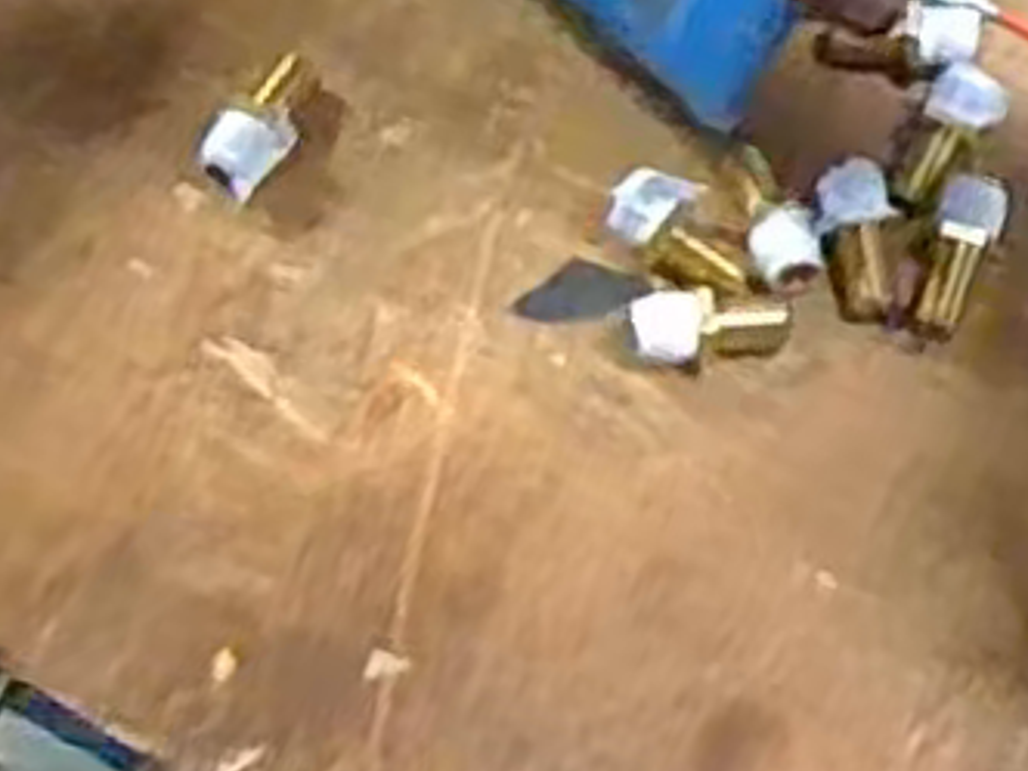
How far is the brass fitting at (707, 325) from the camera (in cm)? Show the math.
Edge pixels: (624, 330), (790, 330)
Actual span ≈ 2.9 cm
Span in pixels = 790 - 624 = 166 px
Focal length ≈ 1980 px
Depth = focal length × actual span / span in pixels = 1980 × 2.9 / 166 = 34.6 cm
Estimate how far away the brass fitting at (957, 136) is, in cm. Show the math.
Edge pixels: (988, 73), (897, 197)
Actual span ≈ 2.9 cm
Span in pixels = √((988 - 897)² + (197 - 73)²) = 154 px
Depth = focal length × actual span / span in pixels = 1980 × 2.9 / 154 = 37.3 cm
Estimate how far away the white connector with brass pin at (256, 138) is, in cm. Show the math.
Edge pixels: (201, 181), (312, 70)
Actual span ≈ 2.9 cm
Span in pixels = √((312 - 201)² + (181 - 70)²) = 157 px
Depth = focal length × actual span / span in pixels = 1980 × 2.9 / 157 = 36.6 cm
